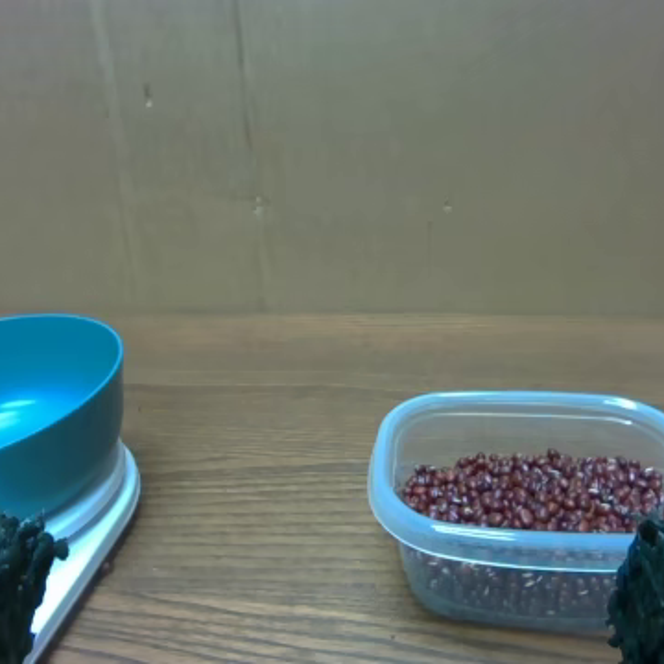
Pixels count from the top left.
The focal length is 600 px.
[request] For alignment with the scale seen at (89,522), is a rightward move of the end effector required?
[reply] no
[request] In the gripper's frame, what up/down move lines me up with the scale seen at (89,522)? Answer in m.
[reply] 0.164 m down
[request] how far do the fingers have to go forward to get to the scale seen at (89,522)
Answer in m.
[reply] 0.184 m
